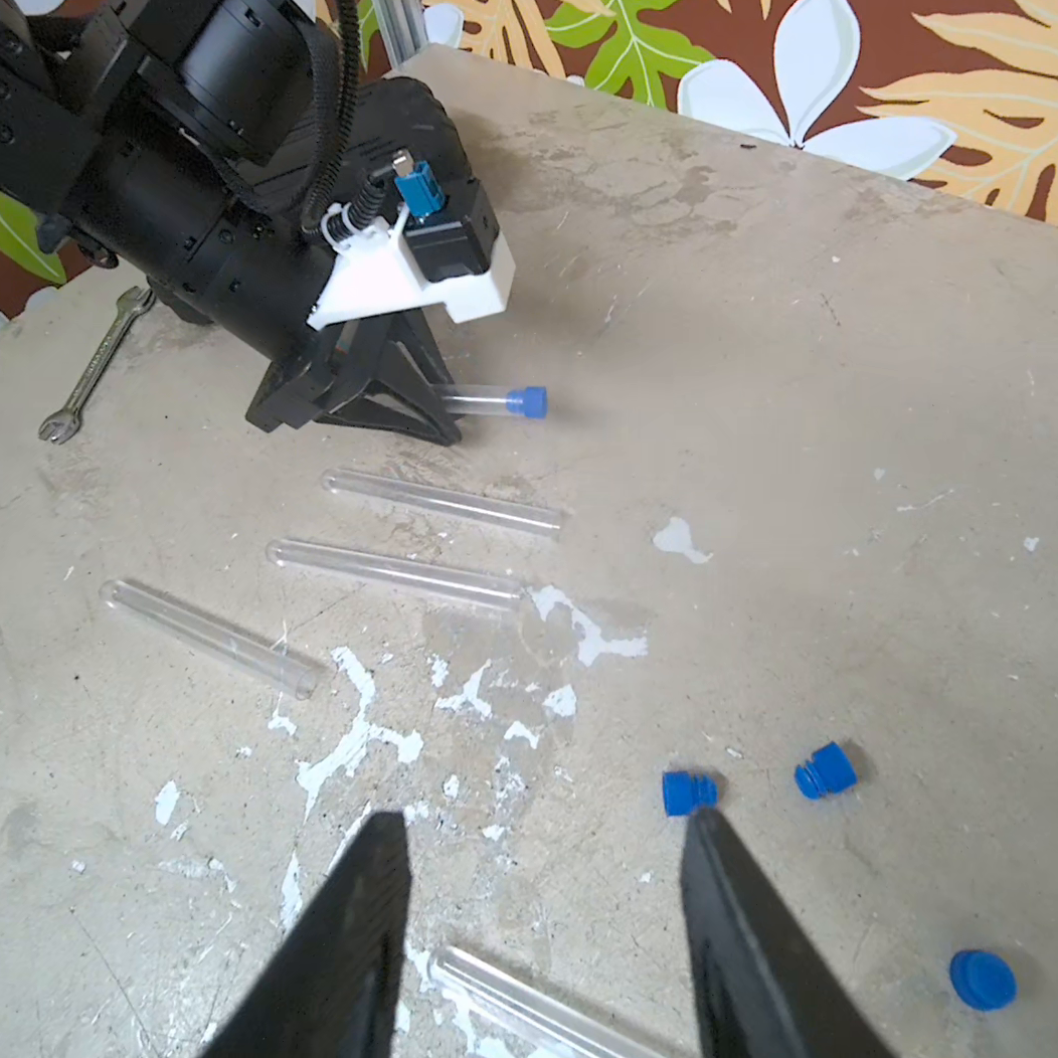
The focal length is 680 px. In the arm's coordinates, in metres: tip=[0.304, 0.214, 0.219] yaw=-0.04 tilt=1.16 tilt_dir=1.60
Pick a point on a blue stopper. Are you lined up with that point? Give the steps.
Blue stopper: at (983, 979)
Spot straight below the gripper: (626, 985)
Gap right in the image ≈ 0.119 m
Gap up in the image ≈ 0.000 m
Image right, in the arm's axes = (cos(yaw), sin(yaw)) = (cos(-0.04), sin(-0.04)) = (0.999, -0.040)
Image up, in the arm's axes = (-sin(yaw), cos(yaw)) = (0.040, 0.999)
Move = gap right × image right + gap up × image up = 0.119 × (0.999, -0.040) + 0.000 × (0.040, 0.999) = (0.119, -0.005) m
New position = tip + move = (0.304, 0.214) + (0.119, -0.005) = (0.423, 0.209) m
Distance to move = √(0.119² + (-0.005)²) = 0.119 m
Lined up (within 0.02 m)? 0.119 ≥ 0.02, so no
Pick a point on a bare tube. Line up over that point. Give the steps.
Bare tube: at (152, 605)
Spot straight below the gripper: (626, 985)
Gap right in the image ≈ -0.255 m
Gap up in the image ≈ 0.161 m
Image right, in the arm's axes = (cos(yaw), sin(yaw)) = (cos(-0.04), sin(-0.04)) = (0.999, -0.040)
Image up, in the arm's axes = (-sin(yaw), cos(yaw)) = (0.040, 0.999)
Move = gap right × image right + gap up × image up = -0.255 × (0.999, -0.040) + 0.161 × (0.040, 0.999) = (-0.248, 0.171) m
New position = tip + move = (0.304, 0.214) + (-0.248, 0.171) = (0.056, 0.385) m
Distance to move = √((-0.248)² + 0.171²) = 0.301 m
Lined up before the move (within 0.02 m)? 0.301 ≥ 0.02, so no
